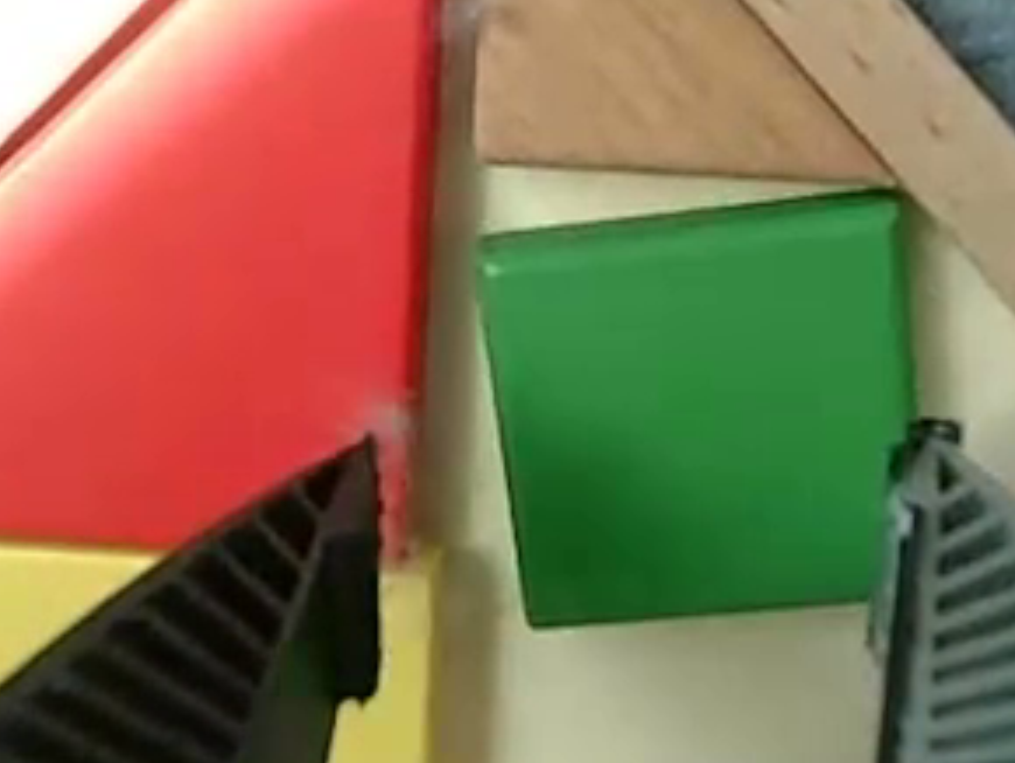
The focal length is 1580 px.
After flipping this image so top swaps with bottom, is the red triangle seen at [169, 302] on the left or right?
A. left
B. right
A. left
Turned upside down by a half turn, would the image show the green square in its right half?
A. yes
B. no
B. no
If the green square tows the red triangle behind it, which way is the pair heading in the image, left or right?
A. right
B. left
A. right
